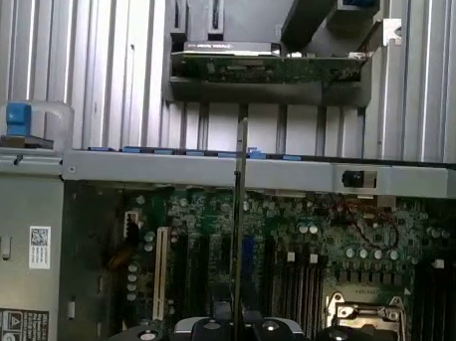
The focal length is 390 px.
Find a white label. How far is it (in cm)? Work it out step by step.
Location: (39, 234)
Opposite edges: (39, 227), (39, 268)
Apparent size = 268 - 227 = 41 px
Physical size ≈ 2.5 cm
Depth = focal length * physical size / apparent size = 390 * 2.5 / 41 = 23.8 cm
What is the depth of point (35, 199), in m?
0.234
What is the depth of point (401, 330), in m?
0.367
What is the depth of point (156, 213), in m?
0.380
